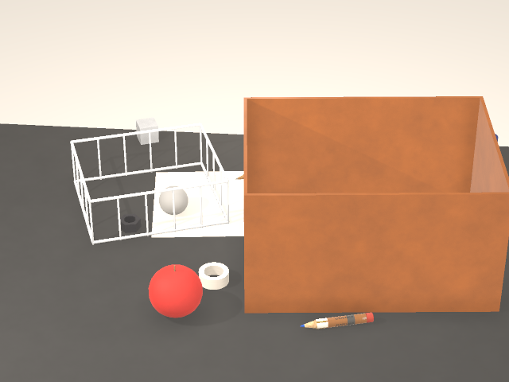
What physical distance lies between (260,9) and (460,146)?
2.310m

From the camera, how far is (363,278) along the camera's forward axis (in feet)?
6.605

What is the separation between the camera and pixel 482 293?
2.031 m

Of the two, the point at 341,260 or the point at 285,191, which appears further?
the point at 285,191

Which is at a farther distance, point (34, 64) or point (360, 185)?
point (34, 64)

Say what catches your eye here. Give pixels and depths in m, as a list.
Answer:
- nut (130, 223): 2.228 m
- ball (168, 200): 2.248 m

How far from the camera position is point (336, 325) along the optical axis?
201.3cm

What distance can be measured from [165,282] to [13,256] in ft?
1.056

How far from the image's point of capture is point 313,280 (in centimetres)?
201.5

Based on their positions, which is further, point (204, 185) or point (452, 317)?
point (204, 185)

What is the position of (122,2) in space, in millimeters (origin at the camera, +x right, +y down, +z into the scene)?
(-456, -647, 4495)

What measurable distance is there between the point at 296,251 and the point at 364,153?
0.321m

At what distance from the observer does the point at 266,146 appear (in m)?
2.226

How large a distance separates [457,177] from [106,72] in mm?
2003

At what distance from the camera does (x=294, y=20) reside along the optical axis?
4.377 metres

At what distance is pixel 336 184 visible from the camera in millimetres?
2269

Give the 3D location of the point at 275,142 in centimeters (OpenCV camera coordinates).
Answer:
(3.6, -8.2, 222.3)

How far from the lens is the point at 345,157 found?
88.18 inches
